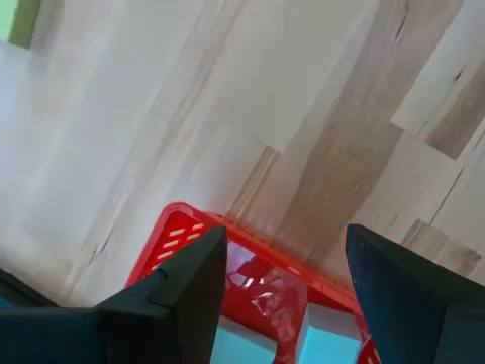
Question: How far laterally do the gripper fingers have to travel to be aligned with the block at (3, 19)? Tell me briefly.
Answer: From here, 6.8 inches left.

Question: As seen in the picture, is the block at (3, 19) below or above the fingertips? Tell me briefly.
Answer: In the picture, the block at (3, 19) is above the fingertips.

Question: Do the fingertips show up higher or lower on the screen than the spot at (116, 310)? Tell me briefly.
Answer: The fingertips are higher in the photo.

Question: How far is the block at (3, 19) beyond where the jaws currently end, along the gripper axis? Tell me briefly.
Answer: About 5.2 inches along the axis.

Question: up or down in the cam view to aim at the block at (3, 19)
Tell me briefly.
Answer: Up, in the camera frame.

